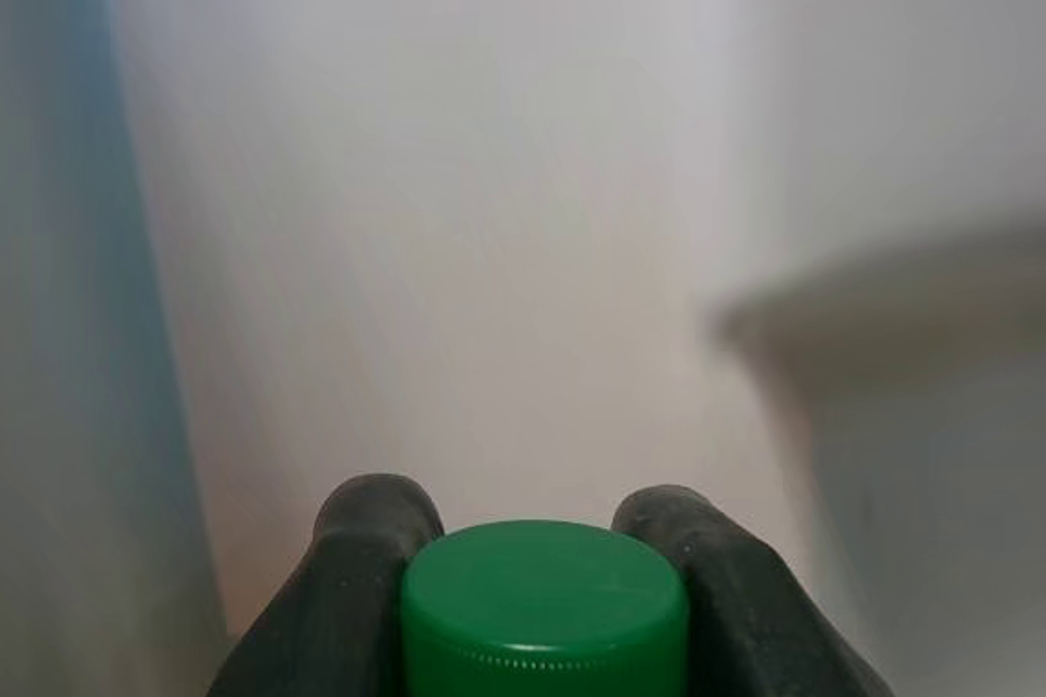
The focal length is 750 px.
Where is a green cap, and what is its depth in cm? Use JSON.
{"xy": [547, 626], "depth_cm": 6.2}
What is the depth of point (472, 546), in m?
0.076
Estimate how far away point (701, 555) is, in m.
0.075
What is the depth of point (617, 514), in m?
0.110
